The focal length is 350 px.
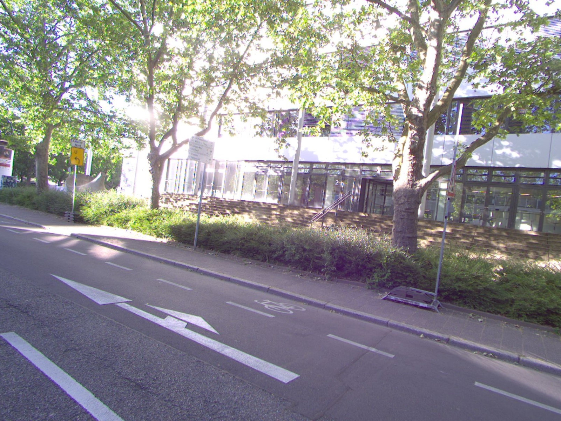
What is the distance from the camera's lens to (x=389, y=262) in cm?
792

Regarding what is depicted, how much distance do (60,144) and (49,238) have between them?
42.9 feet

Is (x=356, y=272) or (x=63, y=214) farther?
(x=63, y=214)

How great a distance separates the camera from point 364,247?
8.70 meters

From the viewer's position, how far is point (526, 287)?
7.07 meters

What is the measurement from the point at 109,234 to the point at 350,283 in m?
9.22

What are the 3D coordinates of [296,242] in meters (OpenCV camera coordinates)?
(0.44, 0.86, 9.51)

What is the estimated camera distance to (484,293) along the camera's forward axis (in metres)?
6.97

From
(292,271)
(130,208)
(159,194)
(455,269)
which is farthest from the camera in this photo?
(130,208)

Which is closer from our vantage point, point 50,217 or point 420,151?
point 420,151

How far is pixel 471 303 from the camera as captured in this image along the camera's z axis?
702cm

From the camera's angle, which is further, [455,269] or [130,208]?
[130,208]

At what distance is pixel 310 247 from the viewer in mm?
9501

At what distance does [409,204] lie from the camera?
839cm

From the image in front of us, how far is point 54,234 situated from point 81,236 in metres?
0.97

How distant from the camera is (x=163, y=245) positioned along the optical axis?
1198 cm

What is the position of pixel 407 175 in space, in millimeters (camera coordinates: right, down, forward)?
(3193, -850, 8533)

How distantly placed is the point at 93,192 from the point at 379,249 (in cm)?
1592

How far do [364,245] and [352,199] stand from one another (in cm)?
1405

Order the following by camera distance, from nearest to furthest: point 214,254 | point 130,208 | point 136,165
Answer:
1. point 214,254
2. point 130,208
3. point 136,165

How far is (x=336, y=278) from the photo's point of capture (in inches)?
343

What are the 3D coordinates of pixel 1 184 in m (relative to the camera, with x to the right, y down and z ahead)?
(-18.17, -1.61, 23.65)

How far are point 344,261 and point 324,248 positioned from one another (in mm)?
606
